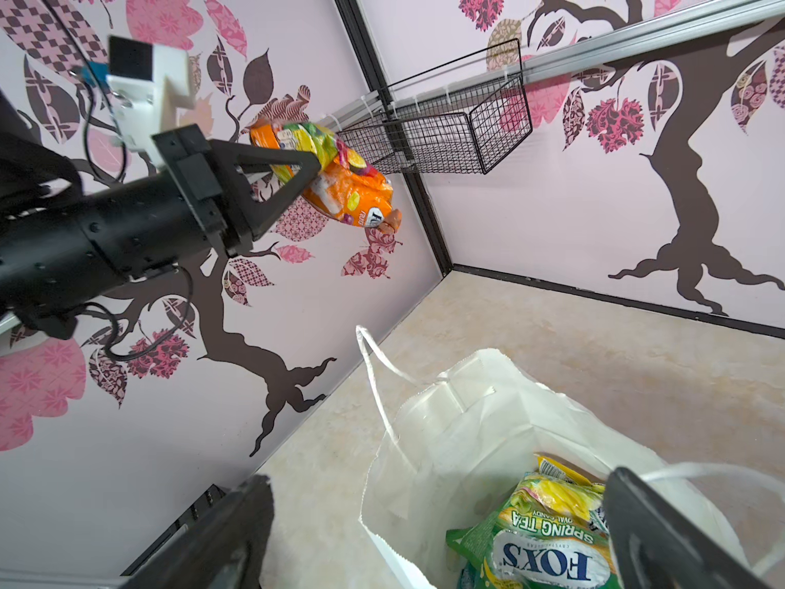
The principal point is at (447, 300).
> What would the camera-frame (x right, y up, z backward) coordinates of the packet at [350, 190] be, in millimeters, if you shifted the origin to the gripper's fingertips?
(-76, 134, -211)
